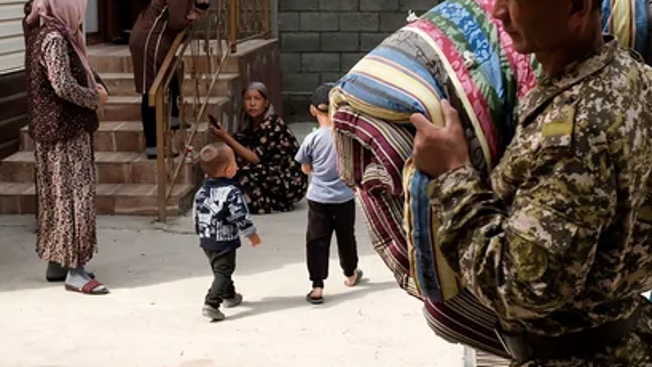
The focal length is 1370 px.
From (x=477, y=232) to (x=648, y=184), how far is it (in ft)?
1.19

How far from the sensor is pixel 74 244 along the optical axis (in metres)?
7.92

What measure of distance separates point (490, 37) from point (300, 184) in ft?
25.2

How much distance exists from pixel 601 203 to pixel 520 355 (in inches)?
18.0

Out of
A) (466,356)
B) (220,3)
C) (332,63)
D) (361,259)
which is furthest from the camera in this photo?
(332,63)

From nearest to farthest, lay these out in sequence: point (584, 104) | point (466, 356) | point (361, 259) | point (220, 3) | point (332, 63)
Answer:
point (584, 104) < point (466, 356) < point (361, 259) < point (220, 3) < point (332, 63)

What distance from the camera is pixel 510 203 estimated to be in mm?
2589

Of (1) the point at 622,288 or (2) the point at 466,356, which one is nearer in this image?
(1) the point at 622,288

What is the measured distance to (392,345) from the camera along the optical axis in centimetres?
678

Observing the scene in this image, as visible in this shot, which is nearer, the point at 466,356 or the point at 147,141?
the point at 466,356

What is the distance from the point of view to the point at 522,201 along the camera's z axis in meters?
2.51

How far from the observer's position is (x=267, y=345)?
22.4 ft

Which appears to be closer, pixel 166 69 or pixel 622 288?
pixel 622 288

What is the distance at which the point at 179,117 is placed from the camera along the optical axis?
10364mm

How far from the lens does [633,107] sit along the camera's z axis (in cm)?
255

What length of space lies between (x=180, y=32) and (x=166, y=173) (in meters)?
1.04

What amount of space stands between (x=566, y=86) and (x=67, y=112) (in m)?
5.62

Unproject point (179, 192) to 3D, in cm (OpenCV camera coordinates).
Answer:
(-107, 6, 1002)

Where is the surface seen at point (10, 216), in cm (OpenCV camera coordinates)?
(-228, 23, 1001)

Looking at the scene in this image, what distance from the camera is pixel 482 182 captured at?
2.62 m

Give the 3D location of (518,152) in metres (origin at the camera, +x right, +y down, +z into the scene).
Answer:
(0.36, -0.06, 2.55)

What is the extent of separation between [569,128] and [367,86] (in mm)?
489

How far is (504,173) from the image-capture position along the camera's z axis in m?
2.58
